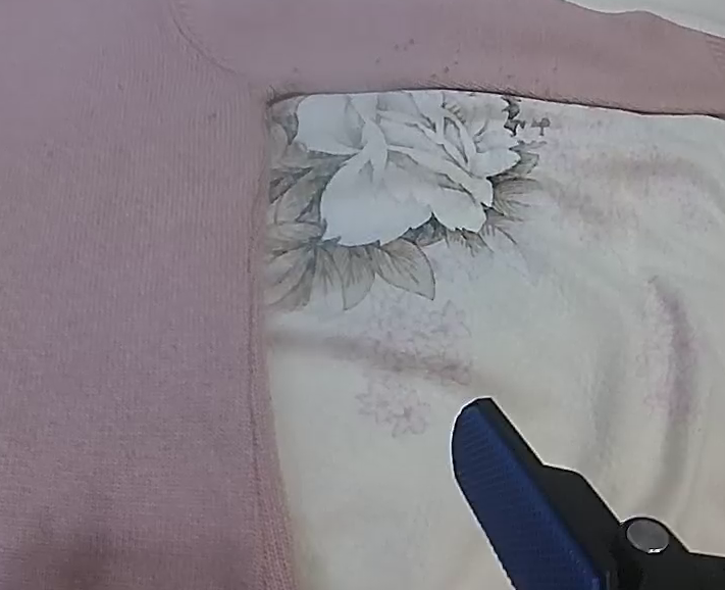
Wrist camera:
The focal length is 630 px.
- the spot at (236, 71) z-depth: 14.0 inches
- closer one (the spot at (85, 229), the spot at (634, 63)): the spot at (85, 229)
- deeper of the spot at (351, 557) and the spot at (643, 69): the spot at (643, 69)
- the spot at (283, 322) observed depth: 11.7 inches
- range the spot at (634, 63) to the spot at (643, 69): 0.4 inches
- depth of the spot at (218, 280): 11.7 inches
